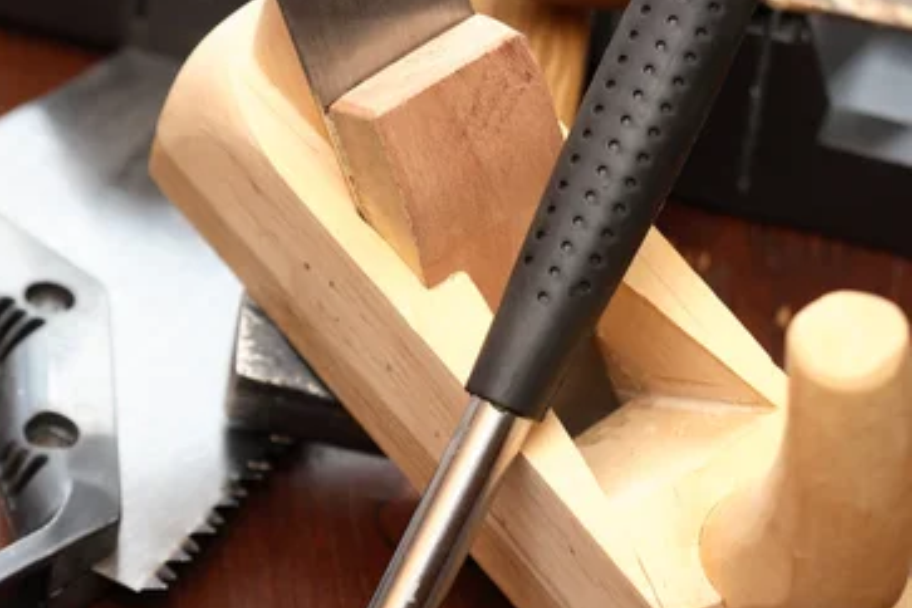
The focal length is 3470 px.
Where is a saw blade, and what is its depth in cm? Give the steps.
Position in the image: (146, 297)
Edge pixels: (66, 86), (197, 548)
Span in the image = √((197 - 66)² + (548 - 86)²) = 480 px
Physical span ≈ 13.8 cm
Depth = focal length · physical span / span in the image = 3470 · 13.8 / 480 = 99.8 cm
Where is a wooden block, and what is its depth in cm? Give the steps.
Position in the image: (450, 152)
Edge pixels: (438, 282), (468, 18)
Span in the image = √((468 - 438)² + (282 - 18)²) = 266 px
Physical span ≈ 6.7 cm
Depth = focal length · physical span / span in the image = 3470 · 6.7 / 266 = 87.4 cm
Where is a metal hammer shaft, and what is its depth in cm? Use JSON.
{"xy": [415, 584], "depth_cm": 83.0}
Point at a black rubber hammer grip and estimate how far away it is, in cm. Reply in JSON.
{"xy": [654, 91], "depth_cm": 84.9}
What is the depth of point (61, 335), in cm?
94.7
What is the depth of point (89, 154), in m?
1.030
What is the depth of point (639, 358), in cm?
90.5
